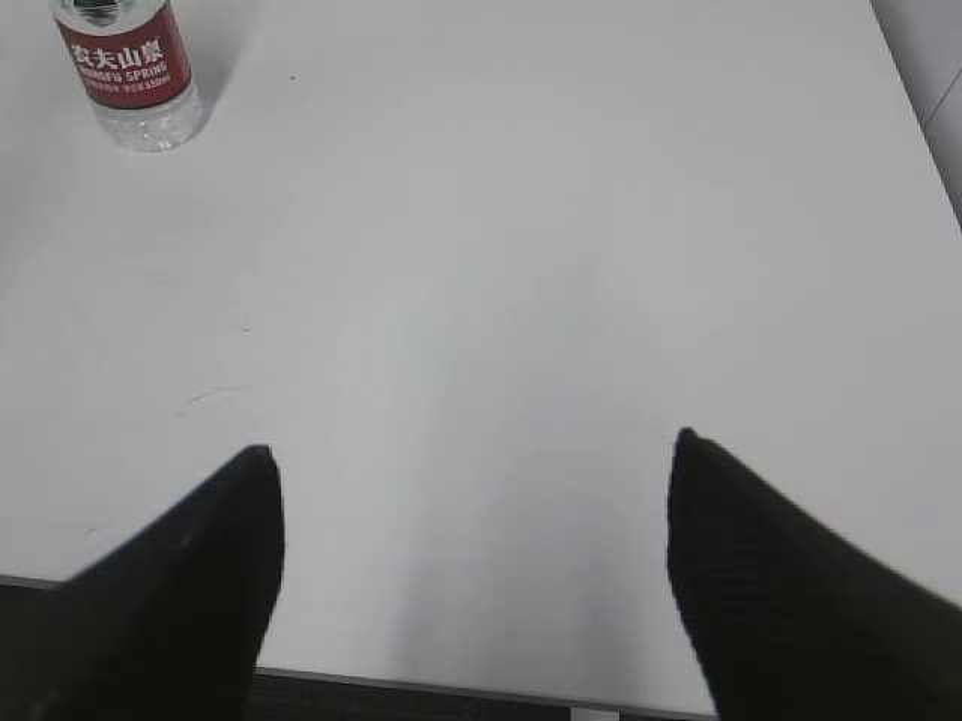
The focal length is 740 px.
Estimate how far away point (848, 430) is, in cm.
37.5
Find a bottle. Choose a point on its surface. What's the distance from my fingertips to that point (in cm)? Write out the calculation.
Where the fingertips would meet: pixel (477, 488), depth ~ 12.1 cm
Bottle: pixel (133, 75), depth ~ 41.0 cm
Ahead = object depth - fingertip depth = 41.0 - 12.1 = 28.9 cm
Right of the fingertips ~ -19.2 cm
Down from the fingertips ~ -16.7 cm
Straight-line distance = sqrt(ahead**2 + right**2 + down**2) = sqrt(28.9**2 + (-19.2)**2 + (-16.7)**2) = 38.5 cm
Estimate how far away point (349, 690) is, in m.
0.300
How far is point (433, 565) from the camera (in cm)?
32.3
